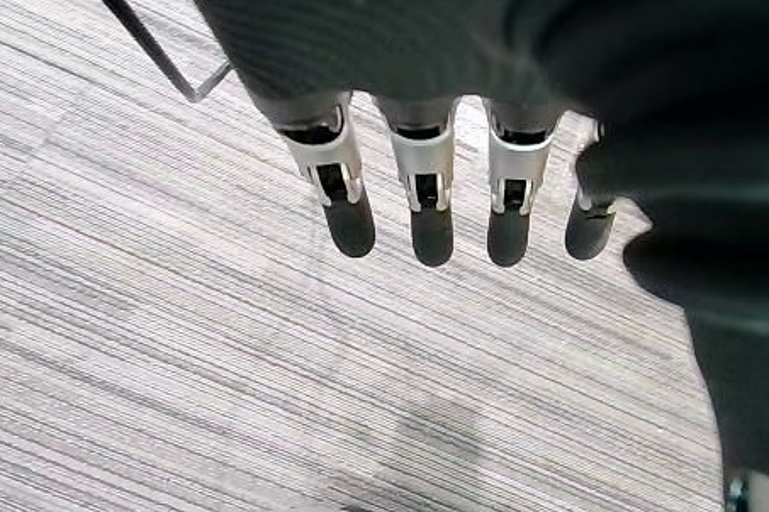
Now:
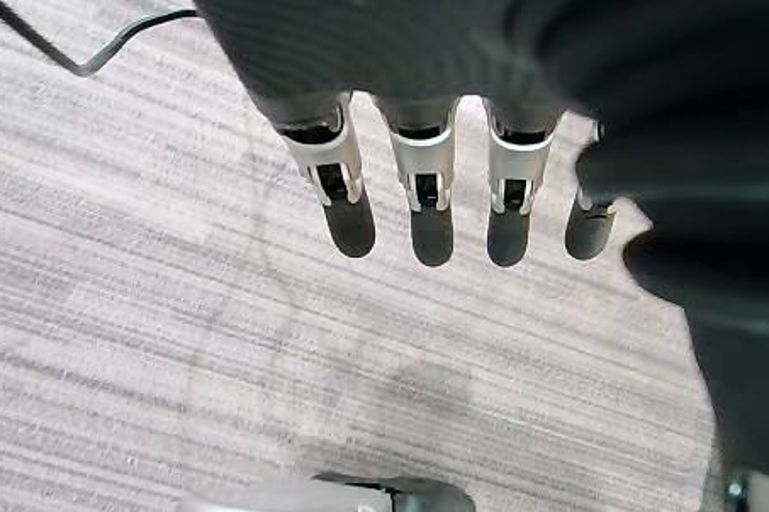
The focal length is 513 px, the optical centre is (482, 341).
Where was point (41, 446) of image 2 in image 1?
[85, 458]
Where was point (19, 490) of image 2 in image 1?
[59, 498]
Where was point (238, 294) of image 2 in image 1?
[287, 326]
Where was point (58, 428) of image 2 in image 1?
[104, 440]
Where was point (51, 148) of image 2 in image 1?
[132, 181]
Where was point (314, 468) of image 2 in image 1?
[340, 501]
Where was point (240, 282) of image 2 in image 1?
[289, 315]
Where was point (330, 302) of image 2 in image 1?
[370, 340]
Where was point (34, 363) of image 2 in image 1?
[90, 377]
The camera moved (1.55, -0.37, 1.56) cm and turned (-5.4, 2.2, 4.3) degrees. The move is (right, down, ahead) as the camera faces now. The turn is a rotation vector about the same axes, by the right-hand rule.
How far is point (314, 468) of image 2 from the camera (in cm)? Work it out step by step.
Match in image 1: (340, 501)
Lens distortion: small
Without the rotation = (340, 501) rotated by (5.4, -2.2, -4.3) degrees = (333, 461)
Disparity in x = 333 - 314 = 19 px
Pixels from centre = 333 - 482 = -149 px
Depth = (focal length * move right - pixels from centre * move ahead) / disparity = (513 * 1.55 - (-149) * 1.56) / 19 = (795.15 - (-232.44)) / 19 = 1027.59 / 19 = 54.1 cm
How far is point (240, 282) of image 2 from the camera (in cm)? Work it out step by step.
Match in image 1: (289, 315)
Lens distortion: small
Without the rotation = (289, 315) rotated by (5.4, -2.2, -4.3) degrees = (261, 281)
Disparity in x = 261 - 240 = 21 px
Pixels from centre = 261 - 482 = -221 px
Depth = (focal length * move right - pixels from centre * move ahead) / disparity = (513 * 1.55 - (-221) * 1.56) / 21 = (795.15 - (-344.76)) / 21 = 1139.91 / 21 = 54.3 cm
